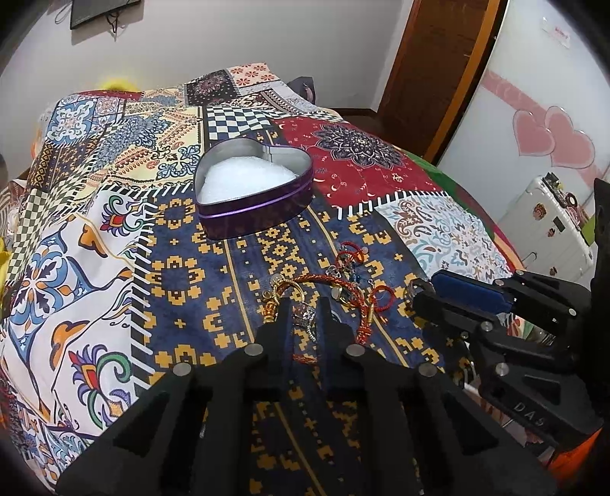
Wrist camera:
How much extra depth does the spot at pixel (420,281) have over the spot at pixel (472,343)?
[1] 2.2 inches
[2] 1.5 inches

1

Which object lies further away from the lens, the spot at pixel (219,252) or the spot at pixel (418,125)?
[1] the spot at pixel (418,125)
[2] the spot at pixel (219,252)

1

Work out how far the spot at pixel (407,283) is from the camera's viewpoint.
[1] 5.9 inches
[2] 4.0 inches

1

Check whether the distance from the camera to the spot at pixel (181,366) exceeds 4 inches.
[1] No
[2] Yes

1

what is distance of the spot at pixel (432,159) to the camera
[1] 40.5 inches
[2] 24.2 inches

1

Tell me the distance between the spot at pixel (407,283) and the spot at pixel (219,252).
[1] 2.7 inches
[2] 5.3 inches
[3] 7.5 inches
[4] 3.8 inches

2

